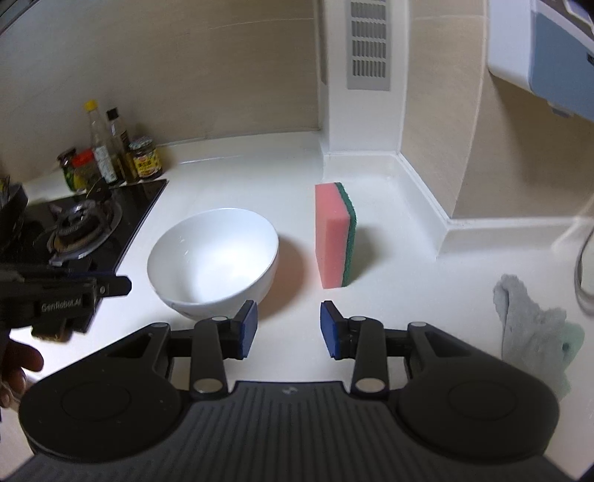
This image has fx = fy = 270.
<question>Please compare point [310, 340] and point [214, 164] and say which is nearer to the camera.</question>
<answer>point [310, 340]</answer>
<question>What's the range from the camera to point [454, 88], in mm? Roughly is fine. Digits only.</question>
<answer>274</answer>
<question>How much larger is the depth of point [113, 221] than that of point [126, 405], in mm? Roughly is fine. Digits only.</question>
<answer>420</answer>
